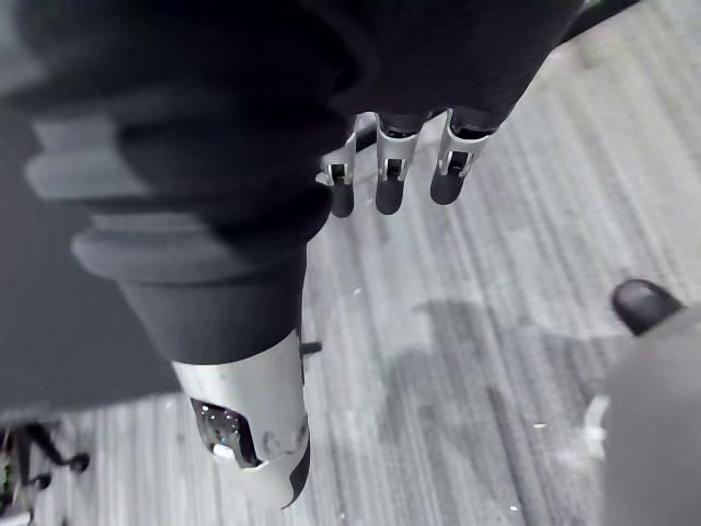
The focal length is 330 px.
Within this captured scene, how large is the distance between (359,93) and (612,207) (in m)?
0.681

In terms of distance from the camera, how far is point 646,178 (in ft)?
1.790

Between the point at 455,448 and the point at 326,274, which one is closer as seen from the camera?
the point at 455,448

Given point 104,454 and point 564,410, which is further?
point 104,454

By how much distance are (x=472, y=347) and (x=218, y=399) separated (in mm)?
603

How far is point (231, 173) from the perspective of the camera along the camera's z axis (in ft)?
0.161

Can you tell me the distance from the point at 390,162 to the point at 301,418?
0.420 feet

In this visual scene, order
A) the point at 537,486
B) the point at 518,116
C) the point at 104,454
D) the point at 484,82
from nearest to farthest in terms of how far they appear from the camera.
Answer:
the point at 484,82 < the point at 537,486 < the point at 518,116 < the point at 104,454

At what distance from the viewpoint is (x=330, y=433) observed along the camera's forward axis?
69.2 centimetres

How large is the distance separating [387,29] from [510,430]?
2.151 ft

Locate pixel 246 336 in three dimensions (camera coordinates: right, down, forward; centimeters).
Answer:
(-2.0, 1.3, 7.1)

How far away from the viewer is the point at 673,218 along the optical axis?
0.514 m

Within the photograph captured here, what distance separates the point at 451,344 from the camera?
629 millimetres

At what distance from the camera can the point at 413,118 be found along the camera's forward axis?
0.127 meters

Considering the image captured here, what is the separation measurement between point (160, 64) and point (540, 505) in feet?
2.320

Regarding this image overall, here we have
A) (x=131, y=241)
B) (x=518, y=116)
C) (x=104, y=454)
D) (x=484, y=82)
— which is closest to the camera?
(x=131, y=241)

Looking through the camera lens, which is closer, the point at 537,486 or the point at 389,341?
the point at 537,486

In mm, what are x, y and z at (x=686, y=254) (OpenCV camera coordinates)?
(523, -30, 495)

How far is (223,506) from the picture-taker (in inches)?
30.51

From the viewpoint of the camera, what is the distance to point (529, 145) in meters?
0.647

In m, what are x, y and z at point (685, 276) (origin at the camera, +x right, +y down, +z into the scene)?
(0.515, 0.003, 0.490)

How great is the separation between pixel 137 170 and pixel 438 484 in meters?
0.692

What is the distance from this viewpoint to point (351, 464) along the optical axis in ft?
2.156
